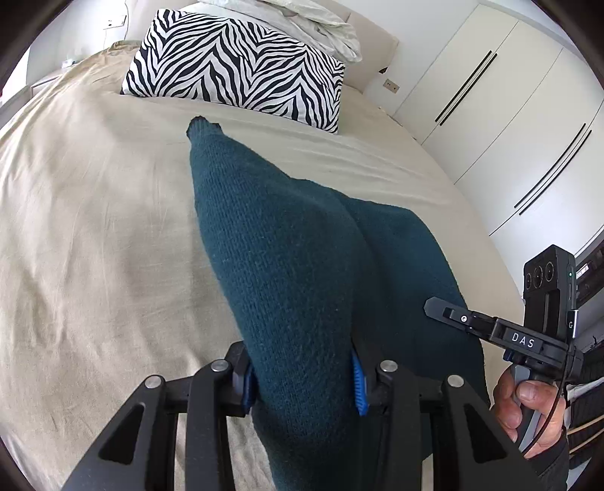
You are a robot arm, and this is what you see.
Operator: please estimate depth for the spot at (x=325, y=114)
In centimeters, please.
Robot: 54.2 cm
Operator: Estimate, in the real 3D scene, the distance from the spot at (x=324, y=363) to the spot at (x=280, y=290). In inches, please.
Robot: 1.2 in
